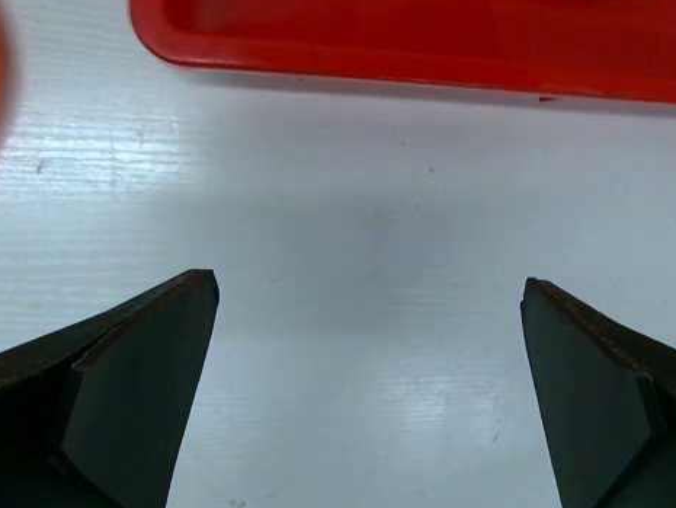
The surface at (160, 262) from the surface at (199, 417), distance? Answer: 3.5 in.
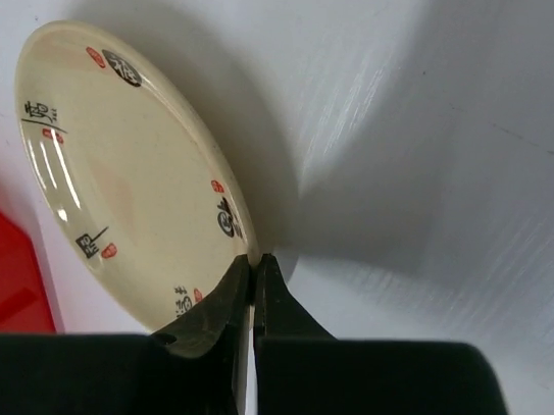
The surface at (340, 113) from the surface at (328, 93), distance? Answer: 0.3 in.
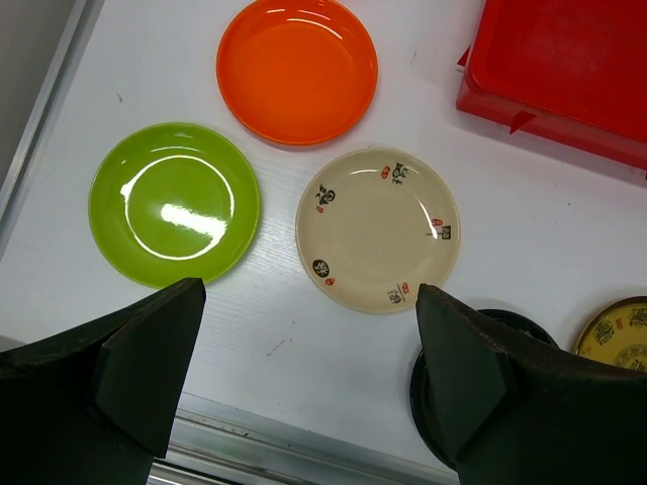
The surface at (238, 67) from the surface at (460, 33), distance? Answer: 8.8 in.
